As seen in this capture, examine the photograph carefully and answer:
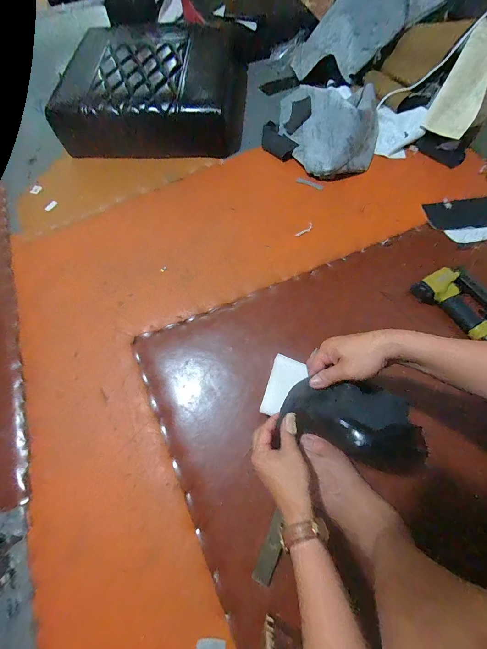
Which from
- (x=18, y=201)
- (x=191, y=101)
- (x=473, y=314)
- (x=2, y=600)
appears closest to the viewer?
(x=2, y=600)

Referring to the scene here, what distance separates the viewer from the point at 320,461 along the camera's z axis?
424 mm

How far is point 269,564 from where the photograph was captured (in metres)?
0.424

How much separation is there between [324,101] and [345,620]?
1107 millimetres

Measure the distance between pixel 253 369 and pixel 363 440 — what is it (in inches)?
10.49

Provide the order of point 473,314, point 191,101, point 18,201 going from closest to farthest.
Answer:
point 473,314
point 191,101
point 18,201

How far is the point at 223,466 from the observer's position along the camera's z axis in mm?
494

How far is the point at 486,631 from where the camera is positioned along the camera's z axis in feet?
0.530

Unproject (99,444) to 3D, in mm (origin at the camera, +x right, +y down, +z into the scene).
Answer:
(-287, 238, 517)

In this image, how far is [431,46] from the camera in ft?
2.950

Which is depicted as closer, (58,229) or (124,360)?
(124,360)

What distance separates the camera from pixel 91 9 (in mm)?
1209

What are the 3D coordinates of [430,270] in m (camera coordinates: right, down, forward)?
(0.466, -0.134, 0.649)

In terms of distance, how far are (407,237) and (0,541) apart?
3.492 ft

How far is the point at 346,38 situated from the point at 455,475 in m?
1.196

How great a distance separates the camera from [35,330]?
1.992 ft

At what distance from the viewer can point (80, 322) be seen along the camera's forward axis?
24.10 inches

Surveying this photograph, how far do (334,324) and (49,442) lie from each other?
0.657 metres

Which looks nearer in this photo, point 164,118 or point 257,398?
point 257,398

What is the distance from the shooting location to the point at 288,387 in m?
0.456

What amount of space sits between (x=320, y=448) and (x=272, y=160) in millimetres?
802

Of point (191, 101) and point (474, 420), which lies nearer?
point (474, 420)

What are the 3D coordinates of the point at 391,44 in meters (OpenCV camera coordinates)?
(0.520, -0.984, 0.914)
